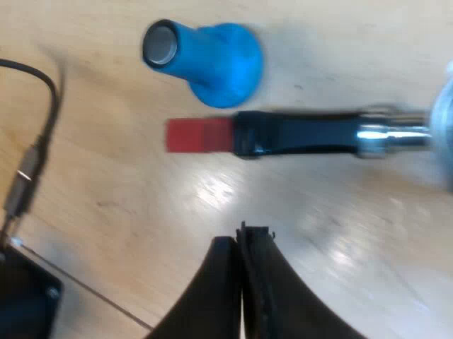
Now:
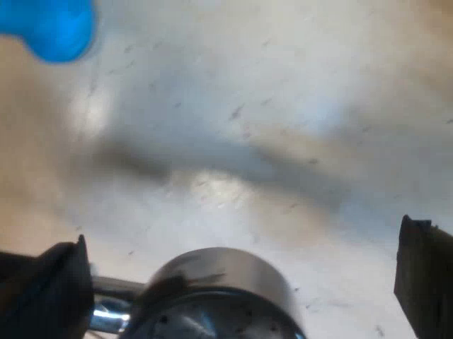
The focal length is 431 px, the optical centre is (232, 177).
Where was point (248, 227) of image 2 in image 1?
[443, 267]
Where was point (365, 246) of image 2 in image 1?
out of view
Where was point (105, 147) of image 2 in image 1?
[264, 183]
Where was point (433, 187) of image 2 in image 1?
out of view
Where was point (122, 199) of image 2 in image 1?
[283, 239]
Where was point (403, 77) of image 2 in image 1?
out of view
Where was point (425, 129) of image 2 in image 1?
out of view
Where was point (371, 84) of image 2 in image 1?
out of view
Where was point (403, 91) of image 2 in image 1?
out of view
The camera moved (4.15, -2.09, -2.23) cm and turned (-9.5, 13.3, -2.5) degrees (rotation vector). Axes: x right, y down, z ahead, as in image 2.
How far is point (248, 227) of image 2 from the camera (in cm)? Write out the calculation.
In image 1: (443, 267)
Lens distortion: small
Corrected for the turn = (443, 267) rotated by (9.5, -13.3, 2.5) degrees = (325, 196)
Disparity in x = 325 − 248 = 77 px
Pixels from centre = 325 − 232 = 93 px
Depth = (focal length × move right − pixels from centre × move ahead) / disparity = (431 × 4.15 − 93 × (-2.23)) / 77 = (1788.65 − (-207.39)) / 77 = 1996.04 / 77 = 25.9 cm
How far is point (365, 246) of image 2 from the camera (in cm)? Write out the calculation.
In image 1: out of view, so can't triangulate
Depth ≈ 24.7 cm
